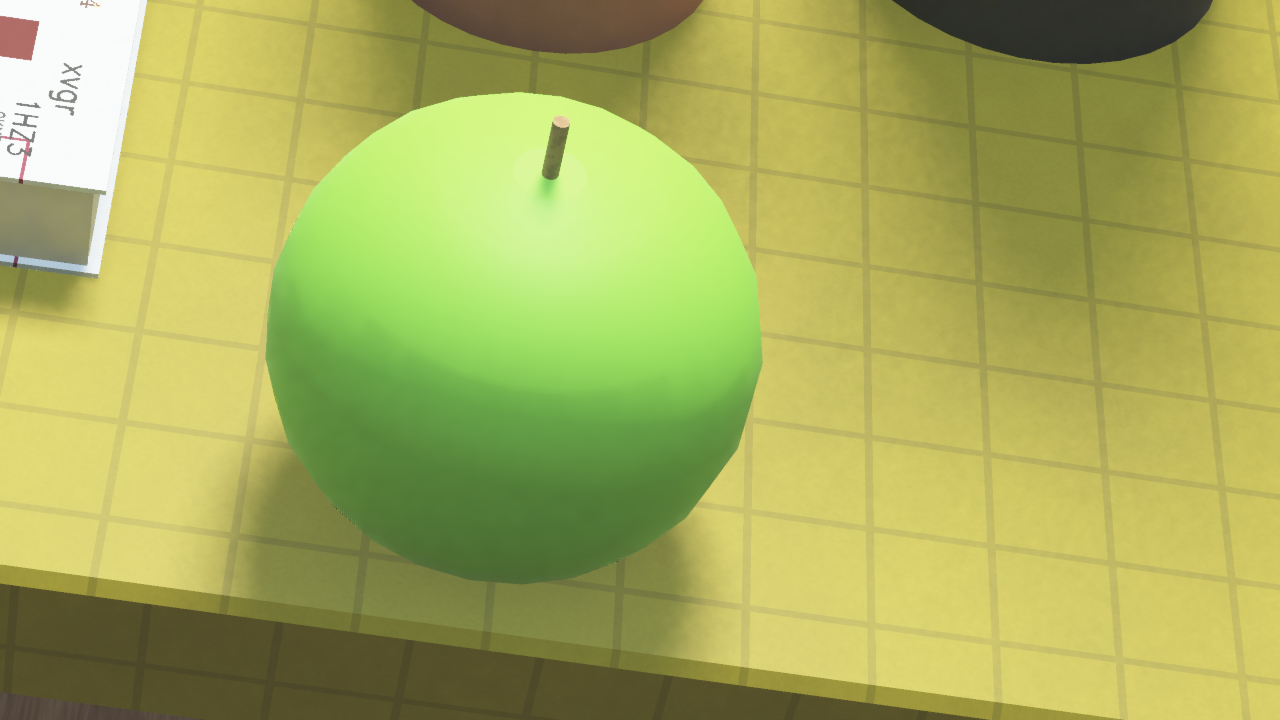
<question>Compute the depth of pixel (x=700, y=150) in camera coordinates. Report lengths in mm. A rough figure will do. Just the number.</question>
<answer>607</answer>
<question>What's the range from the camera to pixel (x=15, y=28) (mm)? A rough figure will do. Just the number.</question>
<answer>569</answer>
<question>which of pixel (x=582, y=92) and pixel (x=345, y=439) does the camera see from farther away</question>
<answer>pixel (x=582, y=92)</answer>
